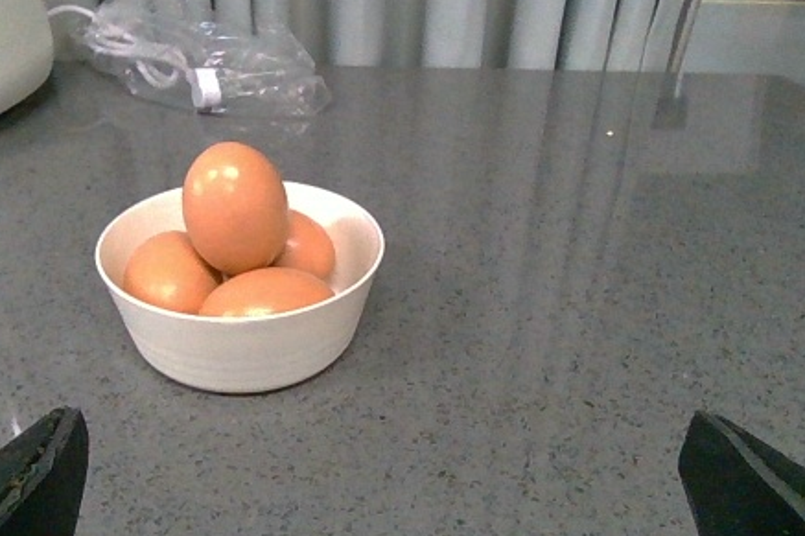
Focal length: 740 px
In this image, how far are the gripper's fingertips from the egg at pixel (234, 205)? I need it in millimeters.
roughly 190 mm
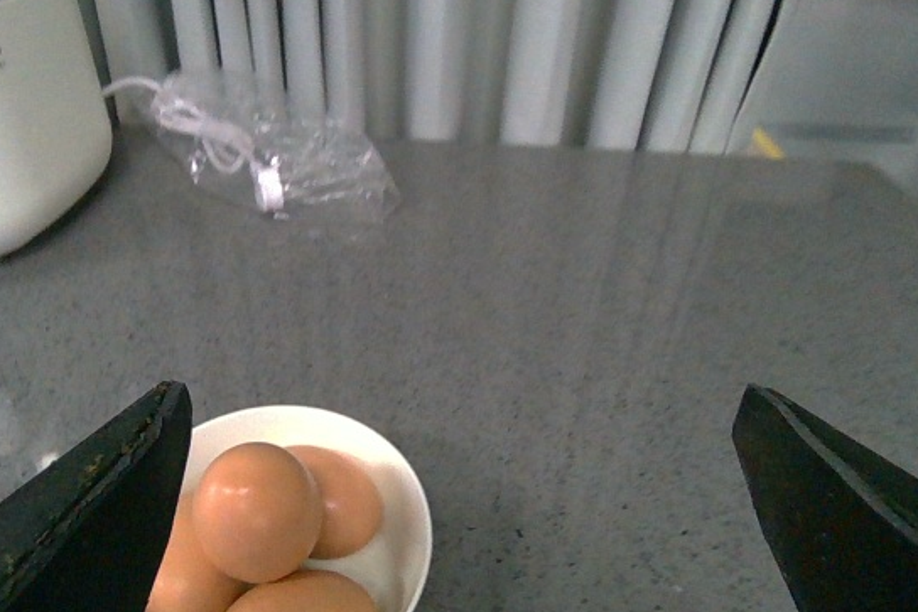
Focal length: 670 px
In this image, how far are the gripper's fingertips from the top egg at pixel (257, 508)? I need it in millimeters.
roughly 139 mm
